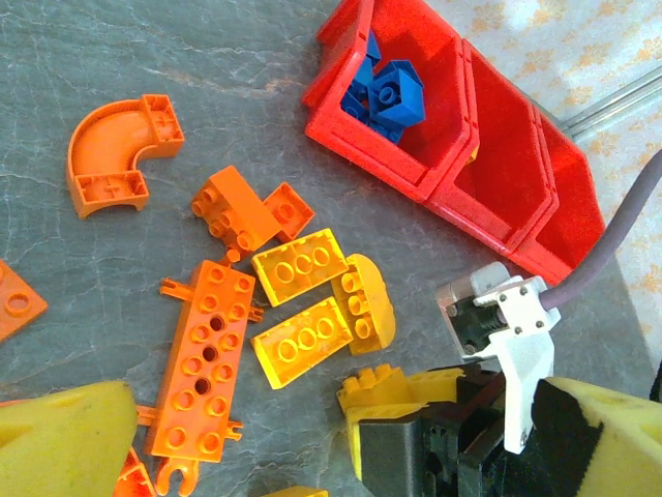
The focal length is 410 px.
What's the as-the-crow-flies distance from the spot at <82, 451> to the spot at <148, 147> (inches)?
7.4 in.
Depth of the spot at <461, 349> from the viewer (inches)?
7.4 in.
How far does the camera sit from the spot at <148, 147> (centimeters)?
22.9 cm.
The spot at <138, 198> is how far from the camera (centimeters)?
21.1 cm.
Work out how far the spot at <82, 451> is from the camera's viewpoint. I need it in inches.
3.1 in.
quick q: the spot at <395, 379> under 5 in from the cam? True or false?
False.
